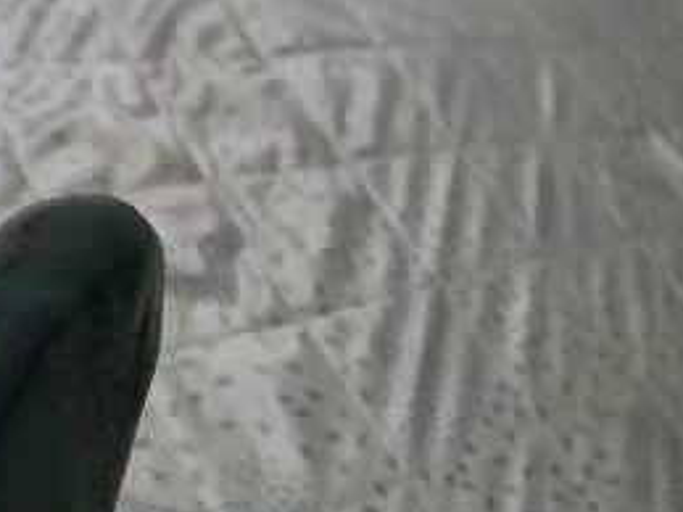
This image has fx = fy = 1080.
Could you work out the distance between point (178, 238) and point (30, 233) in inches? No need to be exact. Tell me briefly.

Best guess: 18in.

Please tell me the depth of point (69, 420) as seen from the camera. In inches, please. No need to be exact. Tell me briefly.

3in from the camera.

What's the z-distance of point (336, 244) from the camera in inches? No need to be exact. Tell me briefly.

Approximately 24in.

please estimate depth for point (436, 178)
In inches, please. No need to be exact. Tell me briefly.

About 27in.

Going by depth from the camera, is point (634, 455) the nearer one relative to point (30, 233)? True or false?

false

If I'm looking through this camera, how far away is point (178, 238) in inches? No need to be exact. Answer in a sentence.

It's 22in away.

